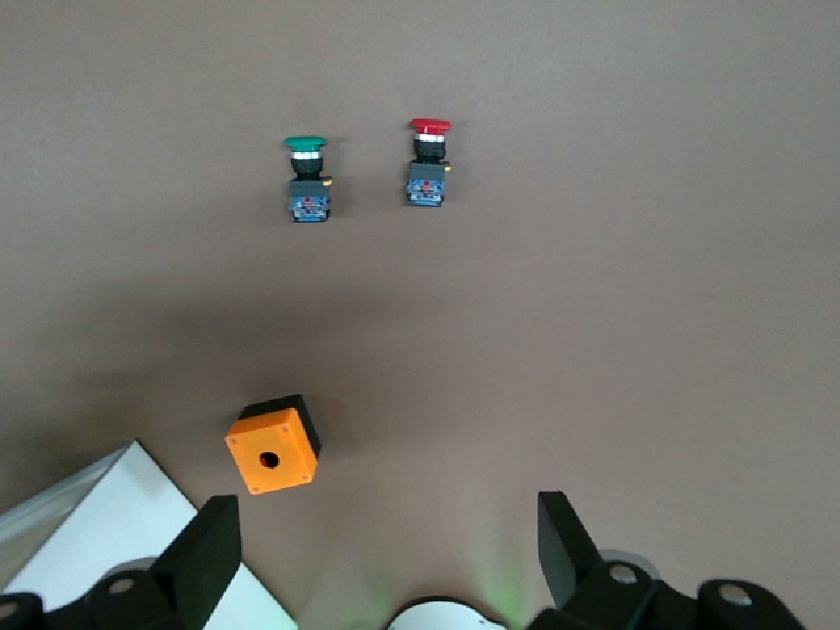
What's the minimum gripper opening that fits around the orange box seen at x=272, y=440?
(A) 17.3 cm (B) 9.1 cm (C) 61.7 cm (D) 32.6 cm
(B) 9.1 cm

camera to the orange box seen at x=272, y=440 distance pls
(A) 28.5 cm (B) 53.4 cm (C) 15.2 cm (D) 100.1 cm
(B) 53.4 cm

